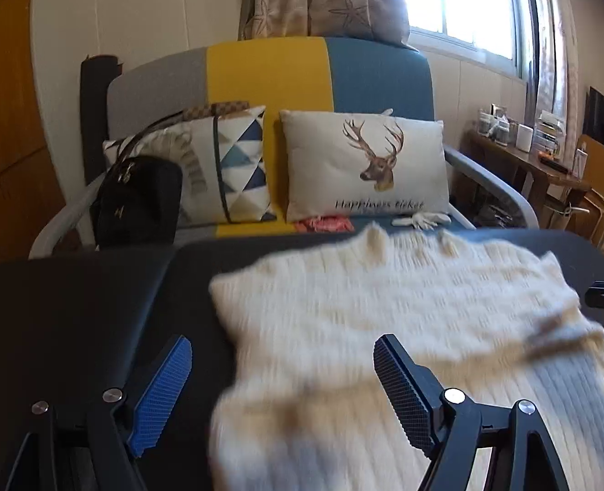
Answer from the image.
The estimated depth of the surface at (376,419) from the camera is 165mm.
Measured from the camera, the surface at (461,116) is 1107mm away.
Of the surface at (421,115) and the surface at (327,486), the one farther from the camera is the surface at (421,115).
